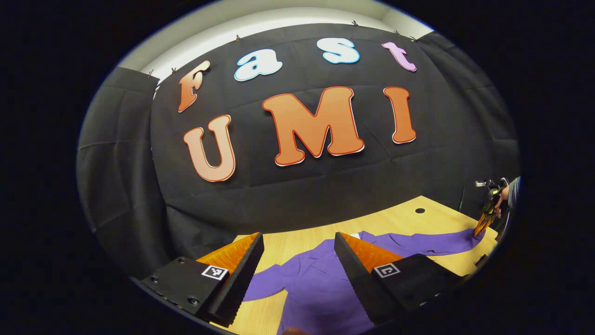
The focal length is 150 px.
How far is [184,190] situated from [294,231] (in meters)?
0.70

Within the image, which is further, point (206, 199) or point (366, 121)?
point (206, 199)

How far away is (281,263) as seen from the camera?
504mm

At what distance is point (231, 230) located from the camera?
0.78 metres

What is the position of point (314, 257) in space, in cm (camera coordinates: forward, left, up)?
(49.7, -6.9, -39.4)

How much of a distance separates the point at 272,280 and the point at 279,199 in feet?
1.39

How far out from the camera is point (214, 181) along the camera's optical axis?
681mm

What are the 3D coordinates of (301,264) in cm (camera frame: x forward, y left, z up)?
(47.0, -1.9, -41.4)

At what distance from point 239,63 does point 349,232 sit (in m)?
1.09

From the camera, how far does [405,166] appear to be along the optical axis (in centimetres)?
61.7

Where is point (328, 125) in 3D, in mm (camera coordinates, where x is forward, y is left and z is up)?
(569, -129, 208)

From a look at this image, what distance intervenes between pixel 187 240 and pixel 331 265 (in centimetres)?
90.1

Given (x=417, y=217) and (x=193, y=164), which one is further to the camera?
(x=193, y=164)

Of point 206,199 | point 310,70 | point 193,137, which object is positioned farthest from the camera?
point 206,199

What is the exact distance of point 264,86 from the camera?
0.54 metres

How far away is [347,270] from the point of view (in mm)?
94

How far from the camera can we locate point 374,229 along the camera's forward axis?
1.911 feet

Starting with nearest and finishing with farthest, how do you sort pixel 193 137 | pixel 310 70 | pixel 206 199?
pixel 310 70 → pixel 193 137 → pixel 206 199

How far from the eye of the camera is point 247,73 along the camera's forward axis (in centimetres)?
52.6

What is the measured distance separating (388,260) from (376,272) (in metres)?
0.02

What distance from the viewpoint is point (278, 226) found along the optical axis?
75.2 centimetres

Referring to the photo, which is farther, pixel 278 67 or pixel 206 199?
pixel 206 199

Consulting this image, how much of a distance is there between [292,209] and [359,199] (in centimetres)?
34.4
